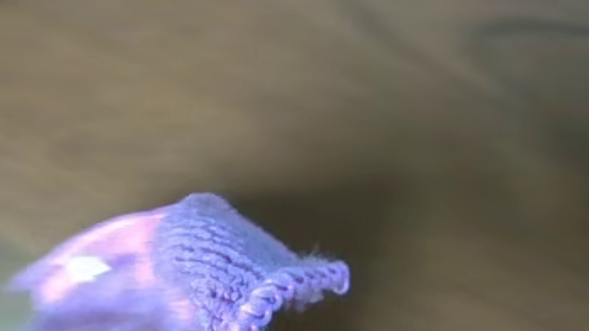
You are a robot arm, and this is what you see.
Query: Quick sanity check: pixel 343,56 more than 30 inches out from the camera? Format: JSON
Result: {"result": false}
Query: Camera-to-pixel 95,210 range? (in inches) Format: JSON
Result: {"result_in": 12.3}
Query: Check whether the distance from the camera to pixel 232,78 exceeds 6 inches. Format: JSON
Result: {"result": true}
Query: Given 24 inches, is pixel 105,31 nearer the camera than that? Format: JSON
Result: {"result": true}
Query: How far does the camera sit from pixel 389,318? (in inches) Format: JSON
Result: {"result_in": 12.1}
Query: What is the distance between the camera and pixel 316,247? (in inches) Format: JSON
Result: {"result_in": 12.5}
